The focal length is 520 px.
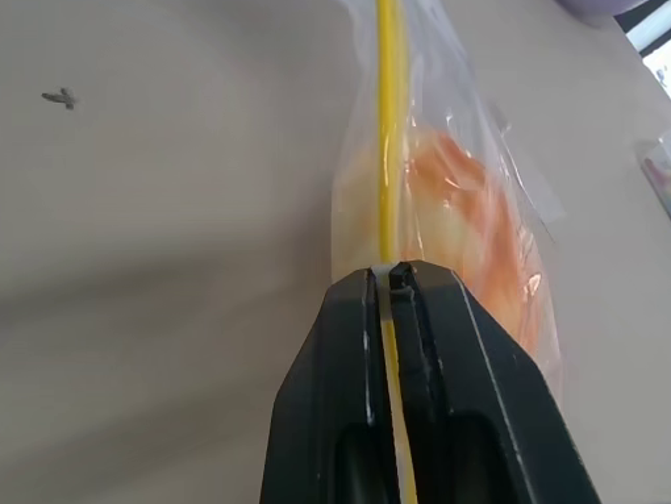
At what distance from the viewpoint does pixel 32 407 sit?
0.101 meters

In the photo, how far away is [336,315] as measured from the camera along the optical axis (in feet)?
0.261

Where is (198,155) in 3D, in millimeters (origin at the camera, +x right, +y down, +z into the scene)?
(-39, -27, 147)

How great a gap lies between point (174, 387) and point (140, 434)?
0.040 ft

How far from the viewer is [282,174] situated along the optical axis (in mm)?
163

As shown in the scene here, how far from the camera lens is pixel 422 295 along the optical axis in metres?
0.079

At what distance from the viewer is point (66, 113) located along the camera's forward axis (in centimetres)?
12.9

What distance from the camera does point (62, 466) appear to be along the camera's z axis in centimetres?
9.9

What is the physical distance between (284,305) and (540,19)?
0.357 metres

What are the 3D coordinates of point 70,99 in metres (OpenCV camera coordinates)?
(-0.067, -0.039, 0.131)

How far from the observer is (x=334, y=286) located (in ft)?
0.297

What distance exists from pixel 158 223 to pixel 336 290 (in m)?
0.064

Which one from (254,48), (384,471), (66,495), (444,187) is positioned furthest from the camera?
(254,48)

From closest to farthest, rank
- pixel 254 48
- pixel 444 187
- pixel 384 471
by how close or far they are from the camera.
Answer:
pixel 384 471 → pixel 444 187 → pixel 254 48

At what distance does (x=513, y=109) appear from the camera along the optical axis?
29.2cm

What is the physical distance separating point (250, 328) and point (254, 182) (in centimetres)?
4.6

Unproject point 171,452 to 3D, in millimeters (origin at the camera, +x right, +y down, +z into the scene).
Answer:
(-34, 42, 110)

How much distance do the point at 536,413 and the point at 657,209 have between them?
0.378 m

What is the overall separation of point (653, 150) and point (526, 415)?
40.9 cm

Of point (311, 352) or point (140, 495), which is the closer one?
point (311, 352)

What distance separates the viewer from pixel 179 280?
129 mm

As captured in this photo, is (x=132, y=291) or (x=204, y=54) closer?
(x=132, y=291)
